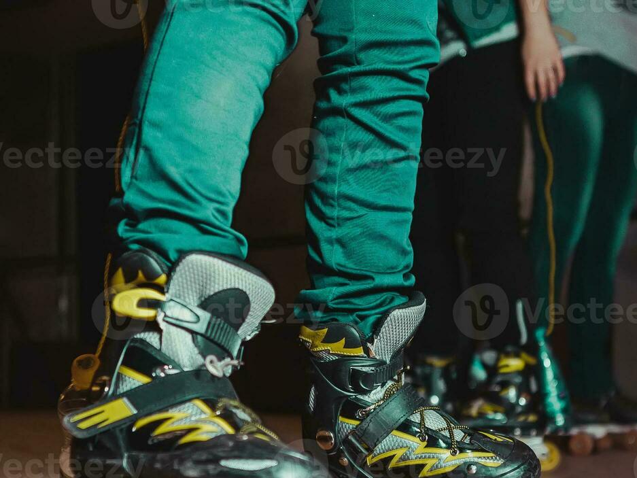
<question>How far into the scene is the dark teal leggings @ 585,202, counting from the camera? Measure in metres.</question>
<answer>2.00 metres.</answer>
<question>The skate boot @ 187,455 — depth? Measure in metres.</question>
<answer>0.91 metres.</answer>
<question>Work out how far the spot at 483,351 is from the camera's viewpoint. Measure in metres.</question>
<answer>1.82 metres.</answer>
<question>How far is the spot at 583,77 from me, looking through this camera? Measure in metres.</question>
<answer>1.98 metres.</answer>
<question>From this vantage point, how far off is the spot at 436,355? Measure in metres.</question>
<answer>1.83 metres.</answer>
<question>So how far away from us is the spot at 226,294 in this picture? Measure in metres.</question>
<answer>0.97 metres.</answer>
